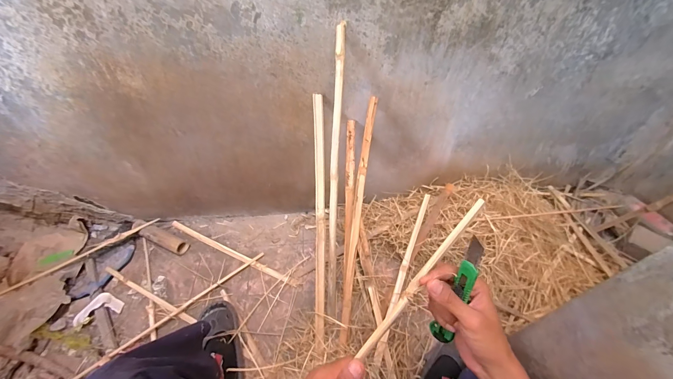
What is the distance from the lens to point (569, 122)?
0.973 metres

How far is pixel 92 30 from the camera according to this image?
0.664 m

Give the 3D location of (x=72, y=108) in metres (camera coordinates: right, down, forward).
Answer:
(-0.747, -0.228, 0.813)

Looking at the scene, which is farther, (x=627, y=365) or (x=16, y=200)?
(x=16, y=200)

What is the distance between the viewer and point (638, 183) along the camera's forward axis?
1.177 meters

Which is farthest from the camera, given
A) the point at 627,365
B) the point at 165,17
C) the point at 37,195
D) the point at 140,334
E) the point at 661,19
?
the point at 37,195

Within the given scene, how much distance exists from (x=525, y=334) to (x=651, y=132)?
0.960 meters

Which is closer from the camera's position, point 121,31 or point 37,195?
point 121,31

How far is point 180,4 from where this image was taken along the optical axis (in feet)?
2.094

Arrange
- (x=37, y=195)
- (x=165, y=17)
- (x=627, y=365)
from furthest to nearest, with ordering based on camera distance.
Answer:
(x=37, y=195)
(x=165, y=17)
(x=627, y=365)

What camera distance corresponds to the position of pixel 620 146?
107.4cm

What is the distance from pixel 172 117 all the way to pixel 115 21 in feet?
0.845

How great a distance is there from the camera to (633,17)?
0.732 m

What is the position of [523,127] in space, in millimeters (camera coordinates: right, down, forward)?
(631, -209, 970)

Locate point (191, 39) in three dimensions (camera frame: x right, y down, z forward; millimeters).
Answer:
(-352, -362, 697)

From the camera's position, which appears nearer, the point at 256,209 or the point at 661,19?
the point at 661,19

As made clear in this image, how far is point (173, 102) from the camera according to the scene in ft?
2.660

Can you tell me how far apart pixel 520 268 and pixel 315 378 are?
2.850 feet

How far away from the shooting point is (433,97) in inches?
33.96

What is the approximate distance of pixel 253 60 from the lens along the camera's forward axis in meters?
0.743

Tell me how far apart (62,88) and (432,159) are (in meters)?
1.141

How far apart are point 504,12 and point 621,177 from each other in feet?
3.301

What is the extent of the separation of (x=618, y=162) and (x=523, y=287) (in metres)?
0.697
